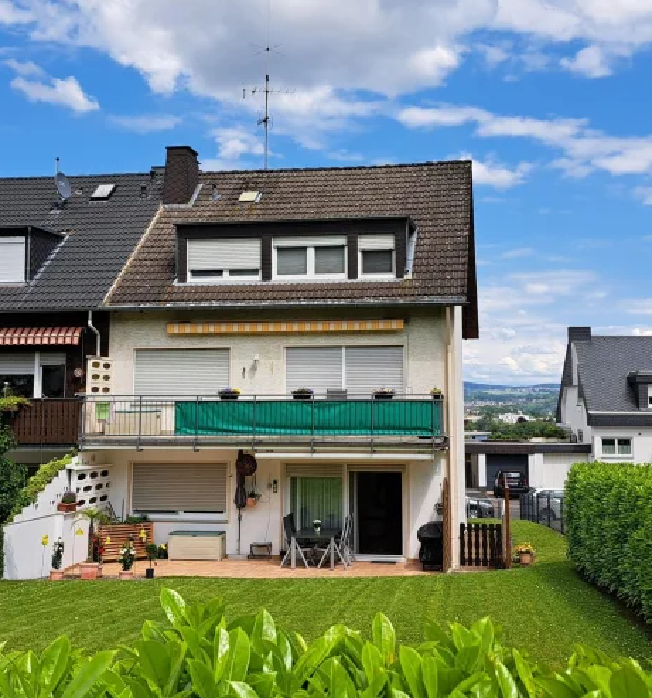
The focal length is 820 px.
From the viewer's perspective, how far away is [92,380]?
67.4 ft

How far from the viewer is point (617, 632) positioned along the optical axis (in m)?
10.8

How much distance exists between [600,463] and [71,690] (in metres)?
14.8

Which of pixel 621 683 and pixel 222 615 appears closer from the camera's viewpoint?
pixel 621 683

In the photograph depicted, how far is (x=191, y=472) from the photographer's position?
816 inches

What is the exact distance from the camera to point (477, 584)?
15011mm

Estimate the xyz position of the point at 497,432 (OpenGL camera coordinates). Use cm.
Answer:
(1184, -578, -5714)

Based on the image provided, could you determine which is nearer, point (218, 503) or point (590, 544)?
point (590, 544)

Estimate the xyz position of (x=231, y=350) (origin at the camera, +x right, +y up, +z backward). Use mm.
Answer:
(-2411, -35, -20817)

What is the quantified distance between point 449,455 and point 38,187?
54.6 ft

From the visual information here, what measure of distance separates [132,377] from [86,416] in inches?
68.7

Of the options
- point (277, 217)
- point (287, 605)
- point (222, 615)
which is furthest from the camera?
point (277, 217)

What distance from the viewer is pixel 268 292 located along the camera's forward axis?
20.7m

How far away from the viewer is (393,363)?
2024 centimetres

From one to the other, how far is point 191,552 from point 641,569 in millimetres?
11454

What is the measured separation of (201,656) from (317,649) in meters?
0.47

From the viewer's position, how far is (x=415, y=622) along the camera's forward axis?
38.6ft

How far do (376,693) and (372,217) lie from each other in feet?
59.8

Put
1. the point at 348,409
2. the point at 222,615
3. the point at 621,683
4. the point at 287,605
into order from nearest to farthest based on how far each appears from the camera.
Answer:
the point at 621,683 < the point at 222,615 < the point at 287,605 < the point at 348,409

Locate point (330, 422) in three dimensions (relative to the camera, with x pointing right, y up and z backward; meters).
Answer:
(0.10, -1.69, -18.92)

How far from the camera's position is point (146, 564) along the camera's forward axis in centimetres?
1894

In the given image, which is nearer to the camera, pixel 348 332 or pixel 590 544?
pixel 590 544

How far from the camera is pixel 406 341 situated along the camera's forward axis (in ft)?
66.0
